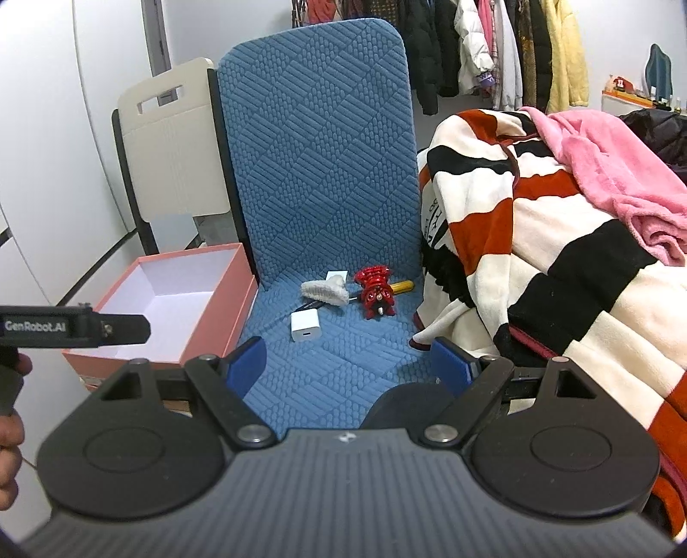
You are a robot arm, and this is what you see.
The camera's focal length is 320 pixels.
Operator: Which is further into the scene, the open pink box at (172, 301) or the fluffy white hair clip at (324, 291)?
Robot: open pink box
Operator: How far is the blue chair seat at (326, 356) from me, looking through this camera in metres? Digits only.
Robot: 0.510
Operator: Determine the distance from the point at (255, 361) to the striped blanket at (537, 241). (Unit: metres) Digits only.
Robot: 0.354
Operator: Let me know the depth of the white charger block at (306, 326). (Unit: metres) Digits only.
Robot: 0.541
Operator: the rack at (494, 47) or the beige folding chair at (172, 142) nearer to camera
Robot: beige folding chair
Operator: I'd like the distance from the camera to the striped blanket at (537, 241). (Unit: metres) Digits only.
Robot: 0.340
